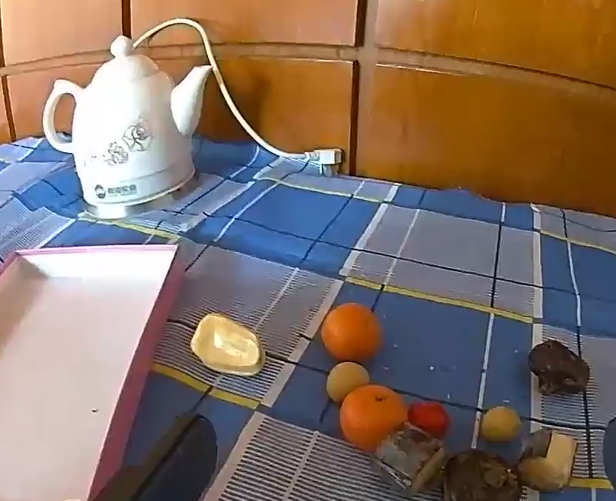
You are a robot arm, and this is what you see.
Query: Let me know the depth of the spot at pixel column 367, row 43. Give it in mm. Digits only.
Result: 538
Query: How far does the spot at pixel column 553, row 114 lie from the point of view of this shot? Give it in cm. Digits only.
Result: 48.8
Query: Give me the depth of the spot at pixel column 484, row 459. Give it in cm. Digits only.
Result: 22.2
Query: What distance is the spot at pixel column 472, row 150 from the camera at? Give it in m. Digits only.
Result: 0.550
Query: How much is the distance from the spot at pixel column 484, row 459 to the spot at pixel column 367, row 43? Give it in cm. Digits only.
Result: 48.5
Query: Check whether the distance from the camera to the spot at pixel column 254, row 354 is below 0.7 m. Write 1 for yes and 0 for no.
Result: 1
